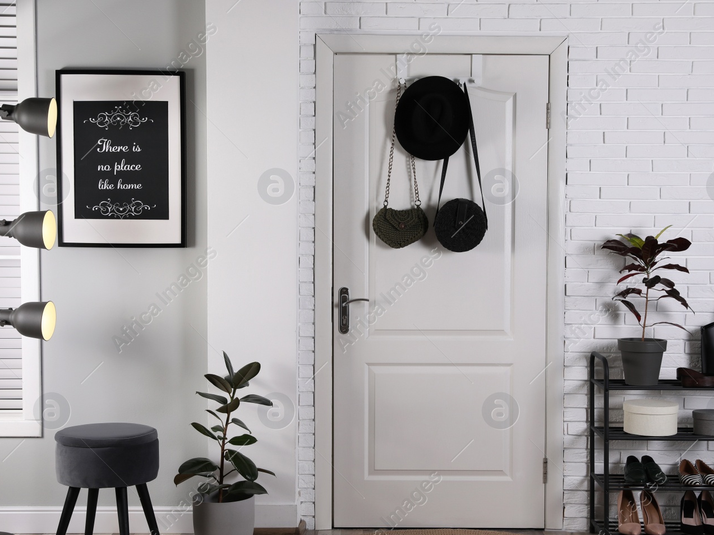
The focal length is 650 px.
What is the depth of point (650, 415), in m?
2.643
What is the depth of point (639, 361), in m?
2.664
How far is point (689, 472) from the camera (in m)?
2.733
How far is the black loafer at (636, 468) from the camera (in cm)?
272.9
